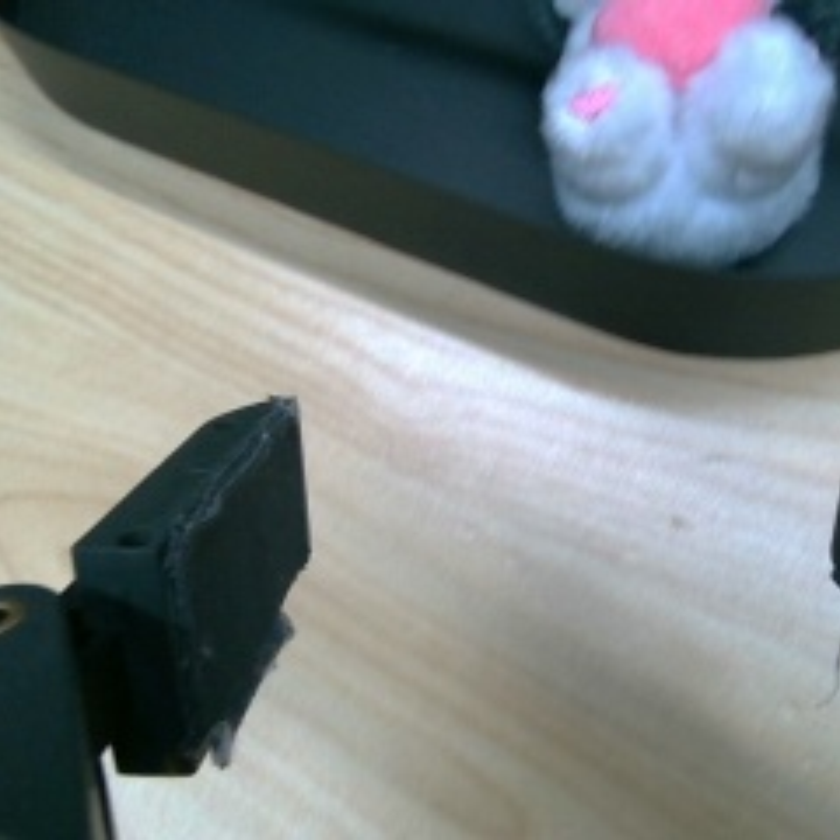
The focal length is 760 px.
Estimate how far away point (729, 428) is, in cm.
15.6
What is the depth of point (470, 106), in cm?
19.7
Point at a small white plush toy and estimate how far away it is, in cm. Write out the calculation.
Location: (687, 96)
Opposite edges: (544, 133), (824, 133)
Apparent size = 824 − 544 = 280 px
Actual size ≈ 4.9 cm
Distance from the camera = focal length × actual size ÷ apparent size = 760 × 4.9 ÷ 280 = 13.3 cm
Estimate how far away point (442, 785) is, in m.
0.13
